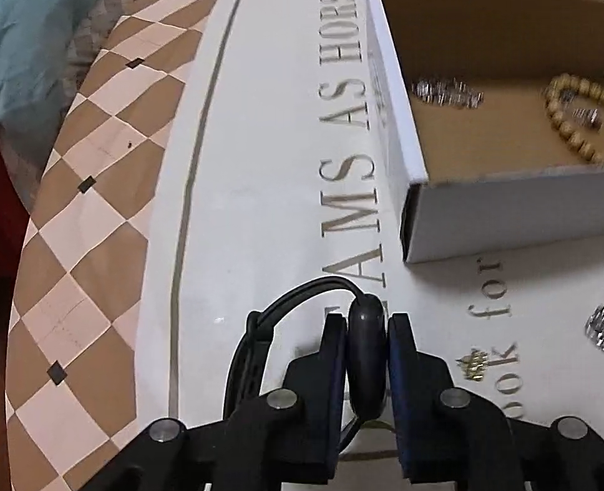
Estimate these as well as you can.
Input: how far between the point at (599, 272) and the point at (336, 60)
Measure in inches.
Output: 8.0in
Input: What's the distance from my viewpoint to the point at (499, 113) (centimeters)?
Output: 19.2cm
